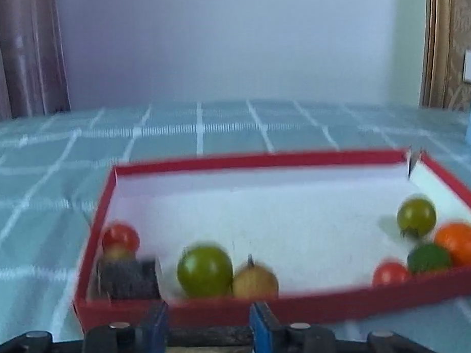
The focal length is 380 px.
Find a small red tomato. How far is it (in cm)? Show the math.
Position in the image: (118, 233)
Opposite edges: (102, 235), (139, 238)
Span in pixels = √((139 − 102)² + (238 − 235)²) = 37 px
Real span ≈ 2.6 cm
Depth = focal length × real span ÷ span in pixels = 380 × 2.6 ÷ 37 = 26.7 cm
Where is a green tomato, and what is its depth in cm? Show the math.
Position in the image: (206, 267)
Opposite edges: (177, 273), (232, 269)
Span in pixels = √((232 − 177)² + (273 − 269)²) = 55 px
Real span ≈ 3.2 cm
Depth = focal length × real span ÷ span in pixels = 380 × 3.2 ÷ 55 = 22.1 cm
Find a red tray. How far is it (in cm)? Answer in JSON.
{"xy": [316, 217], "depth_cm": 30.7}
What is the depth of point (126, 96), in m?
1.219
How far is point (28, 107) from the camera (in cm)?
111.6
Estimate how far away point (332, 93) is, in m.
1.063
